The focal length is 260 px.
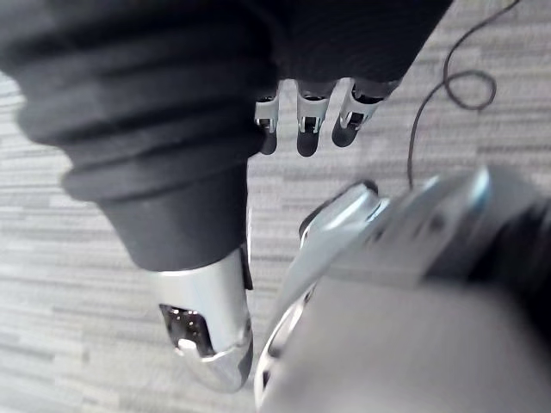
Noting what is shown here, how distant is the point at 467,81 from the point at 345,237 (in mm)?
555

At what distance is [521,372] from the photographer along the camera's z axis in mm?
63

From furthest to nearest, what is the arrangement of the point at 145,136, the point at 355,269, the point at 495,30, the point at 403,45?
1. the point at 495,30
2. the point at 355,269
3. the point at 403,45
4. the point at 145,136

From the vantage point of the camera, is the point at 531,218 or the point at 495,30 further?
the point at 495,30

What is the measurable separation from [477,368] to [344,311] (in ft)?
0.126

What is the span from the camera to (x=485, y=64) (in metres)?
0.493

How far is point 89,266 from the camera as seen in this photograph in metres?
0.719

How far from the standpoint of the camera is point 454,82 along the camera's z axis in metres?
0.507

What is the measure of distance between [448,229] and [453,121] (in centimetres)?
53.6

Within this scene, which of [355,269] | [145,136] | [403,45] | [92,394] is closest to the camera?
[145,136]

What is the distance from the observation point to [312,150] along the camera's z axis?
8.78 inches

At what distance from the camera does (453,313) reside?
0.251 feet

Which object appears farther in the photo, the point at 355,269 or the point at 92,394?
the point at 92,394

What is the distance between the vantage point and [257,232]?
60.6 cm

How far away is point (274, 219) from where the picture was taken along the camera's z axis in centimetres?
59.7

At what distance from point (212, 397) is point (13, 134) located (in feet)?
3.219

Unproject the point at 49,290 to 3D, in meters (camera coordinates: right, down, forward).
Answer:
(-0.633, 0.216, 0.746)

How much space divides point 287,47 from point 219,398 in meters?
0.724

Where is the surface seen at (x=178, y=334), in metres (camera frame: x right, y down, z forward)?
(-0.022, 0.029, 0.064)

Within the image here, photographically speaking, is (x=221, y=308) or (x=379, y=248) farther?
(x=379, y=248)

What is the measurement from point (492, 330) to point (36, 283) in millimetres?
1027

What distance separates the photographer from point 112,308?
69.2 cm

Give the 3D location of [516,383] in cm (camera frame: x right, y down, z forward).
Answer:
(6.2, 4.2, 6.3)
